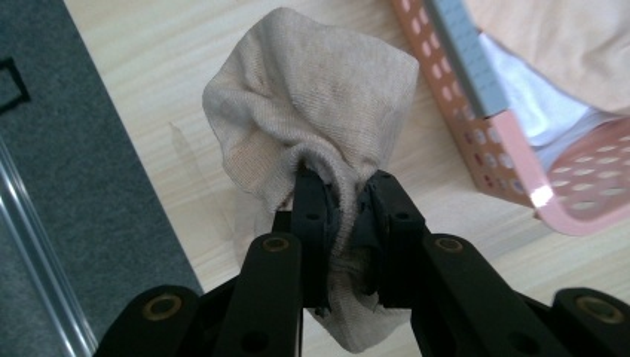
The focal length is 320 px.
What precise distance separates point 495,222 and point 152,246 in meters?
0.883

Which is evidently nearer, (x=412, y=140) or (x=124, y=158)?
(x=412, y=140)

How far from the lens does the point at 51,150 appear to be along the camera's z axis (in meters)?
0.869

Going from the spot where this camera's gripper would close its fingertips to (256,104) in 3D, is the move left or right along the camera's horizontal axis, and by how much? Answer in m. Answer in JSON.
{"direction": "left", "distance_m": 0.027}

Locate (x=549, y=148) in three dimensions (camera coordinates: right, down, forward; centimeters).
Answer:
(14.9, -2.0, 20.4)

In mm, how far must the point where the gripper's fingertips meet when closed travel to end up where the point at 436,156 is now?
135

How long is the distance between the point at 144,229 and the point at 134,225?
0.031 metres

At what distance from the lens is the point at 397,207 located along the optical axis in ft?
0.267

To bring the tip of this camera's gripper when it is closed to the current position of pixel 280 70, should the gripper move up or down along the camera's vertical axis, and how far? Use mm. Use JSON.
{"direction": "up", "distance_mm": 39}

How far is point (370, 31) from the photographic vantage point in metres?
0.219

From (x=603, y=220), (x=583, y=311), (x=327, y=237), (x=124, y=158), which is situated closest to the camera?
(x=583, y=311)

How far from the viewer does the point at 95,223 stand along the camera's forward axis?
0.879 m

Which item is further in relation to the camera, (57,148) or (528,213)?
(57,148)

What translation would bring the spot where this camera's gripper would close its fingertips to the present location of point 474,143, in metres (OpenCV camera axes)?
(0.087, -0.029, 0.082)

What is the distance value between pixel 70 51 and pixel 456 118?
3.376 feet

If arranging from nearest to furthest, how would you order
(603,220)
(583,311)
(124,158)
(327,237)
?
(583,311) < (327,237) < (603,220) < (124,158)

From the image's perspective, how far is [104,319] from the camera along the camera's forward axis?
0.896 m

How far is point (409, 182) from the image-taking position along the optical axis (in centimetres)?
22.5

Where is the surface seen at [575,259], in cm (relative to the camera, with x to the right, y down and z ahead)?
(18.7, 5.8, 22.9)

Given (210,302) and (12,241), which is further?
(12,241)

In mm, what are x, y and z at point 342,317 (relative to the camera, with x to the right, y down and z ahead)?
(7, 38, 88)

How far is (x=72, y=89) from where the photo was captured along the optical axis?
2.813 ft

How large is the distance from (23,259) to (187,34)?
3.304 ft

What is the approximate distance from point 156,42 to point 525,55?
23.9 centimetres

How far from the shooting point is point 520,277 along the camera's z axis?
23.0 centimetres

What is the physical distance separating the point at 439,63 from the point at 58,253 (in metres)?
1.082

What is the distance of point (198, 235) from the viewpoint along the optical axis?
0.747 ft
